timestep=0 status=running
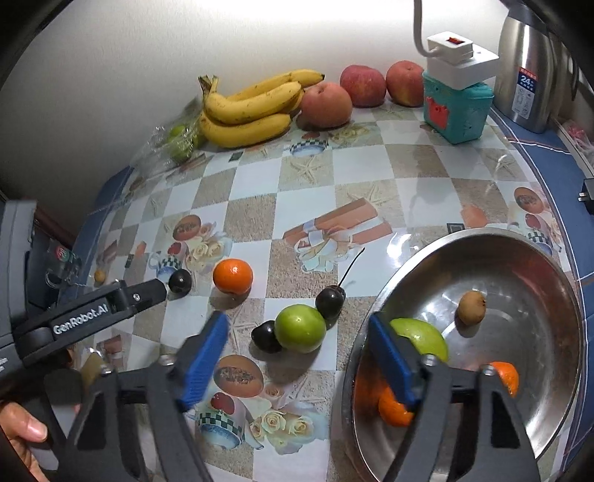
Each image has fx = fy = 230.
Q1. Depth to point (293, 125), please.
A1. 320 mm

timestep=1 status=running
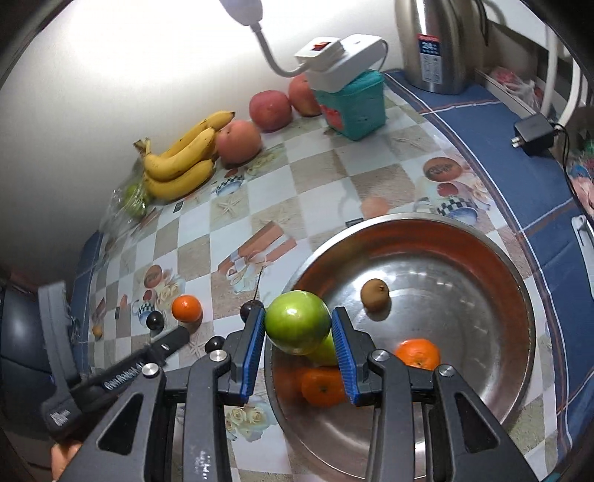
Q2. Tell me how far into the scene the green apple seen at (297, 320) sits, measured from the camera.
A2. 105 mm

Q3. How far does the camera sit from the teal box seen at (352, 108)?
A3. 231 mm

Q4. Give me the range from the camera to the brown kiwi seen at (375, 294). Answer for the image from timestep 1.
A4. 176 mm

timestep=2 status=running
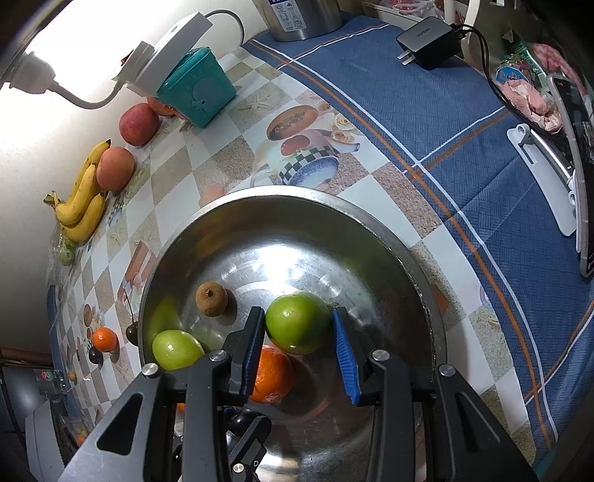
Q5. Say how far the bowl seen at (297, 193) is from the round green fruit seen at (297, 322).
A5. 77 mm

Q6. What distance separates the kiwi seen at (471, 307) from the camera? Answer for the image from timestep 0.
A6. 129 mm

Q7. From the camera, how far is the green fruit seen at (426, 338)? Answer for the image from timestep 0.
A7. 123 mm

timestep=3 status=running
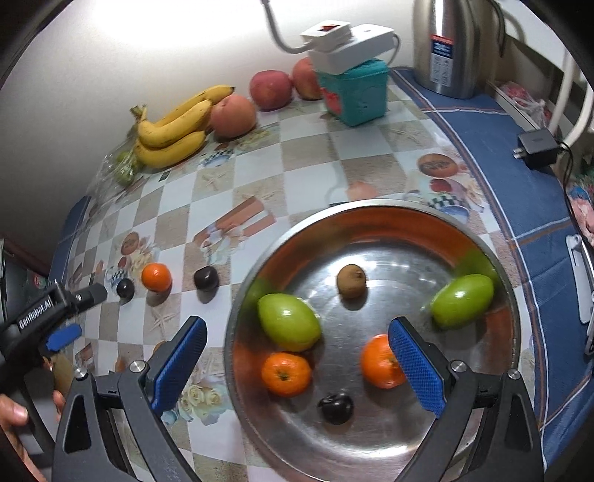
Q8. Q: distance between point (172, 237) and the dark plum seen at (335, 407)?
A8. 270 mm

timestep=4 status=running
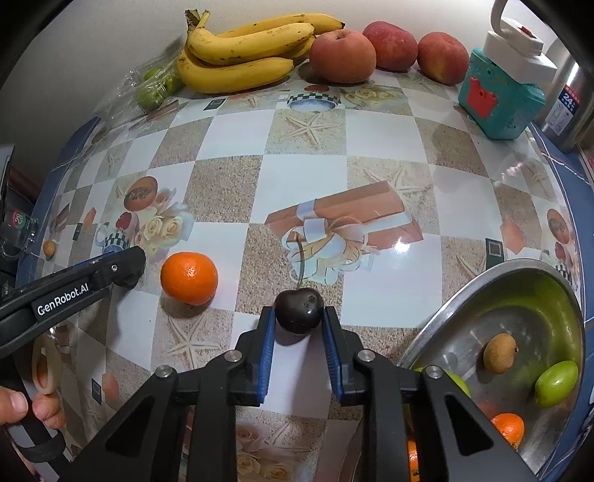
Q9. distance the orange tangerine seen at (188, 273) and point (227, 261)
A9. 36 mm

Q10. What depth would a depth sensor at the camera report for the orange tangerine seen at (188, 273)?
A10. 118 mm

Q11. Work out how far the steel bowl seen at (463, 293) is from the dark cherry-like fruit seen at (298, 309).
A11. 88 mm

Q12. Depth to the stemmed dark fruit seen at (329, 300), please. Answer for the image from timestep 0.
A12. 165 mm

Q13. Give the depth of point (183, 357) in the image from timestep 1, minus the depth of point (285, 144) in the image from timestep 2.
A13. 57 mm

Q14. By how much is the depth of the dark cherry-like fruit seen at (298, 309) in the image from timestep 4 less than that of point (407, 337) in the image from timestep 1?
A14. 56 mm

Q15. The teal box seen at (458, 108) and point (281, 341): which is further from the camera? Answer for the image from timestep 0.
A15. the teal box seen at (458, 108)

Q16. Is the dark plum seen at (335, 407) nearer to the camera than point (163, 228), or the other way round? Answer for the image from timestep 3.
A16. the dark plum seen at (335, 407)

